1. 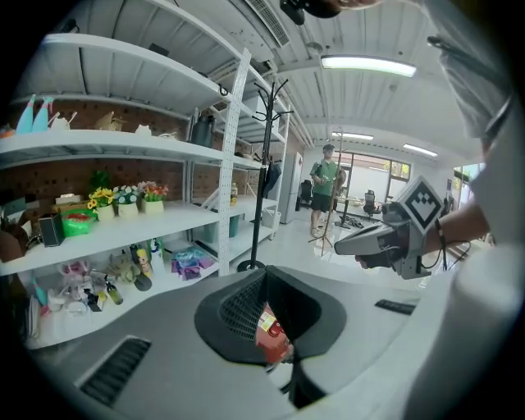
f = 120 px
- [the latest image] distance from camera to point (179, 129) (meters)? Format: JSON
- {"answer_m": 0.94}
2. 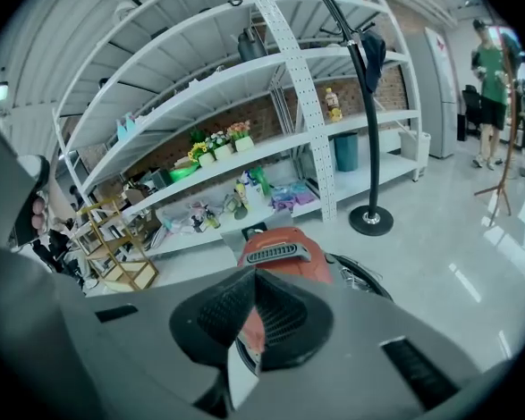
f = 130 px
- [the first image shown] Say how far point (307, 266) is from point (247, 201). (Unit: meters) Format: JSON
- {"answer_m": 1.05}
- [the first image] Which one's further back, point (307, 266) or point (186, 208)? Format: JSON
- {"answer": "point (307, 266)"}
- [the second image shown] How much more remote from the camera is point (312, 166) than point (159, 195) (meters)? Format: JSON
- {"answer_m": 0.55}
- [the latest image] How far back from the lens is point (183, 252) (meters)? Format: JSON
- {"answer_m": 1.19}
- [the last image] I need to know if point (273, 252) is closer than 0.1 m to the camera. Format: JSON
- {"answer": false}
